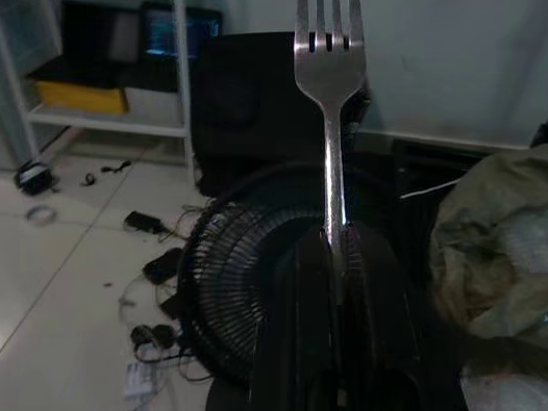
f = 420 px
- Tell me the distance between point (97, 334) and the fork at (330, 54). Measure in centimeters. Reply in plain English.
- It's about 99.1 cm.
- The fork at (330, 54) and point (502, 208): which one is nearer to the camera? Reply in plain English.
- Pretty sure it's the fork at (330, 54).
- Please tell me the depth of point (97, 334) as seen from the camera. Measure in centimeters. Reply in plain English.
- Around 96.7 cm.
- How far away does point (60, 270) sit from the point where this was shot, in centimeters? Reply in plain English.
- Estimated at 109.3 cm.
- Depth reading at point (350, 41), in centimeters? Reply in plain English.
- 12.8 cm or so.
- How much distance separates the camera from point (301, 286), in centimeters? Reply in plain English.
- The depth is 7.7 cm.
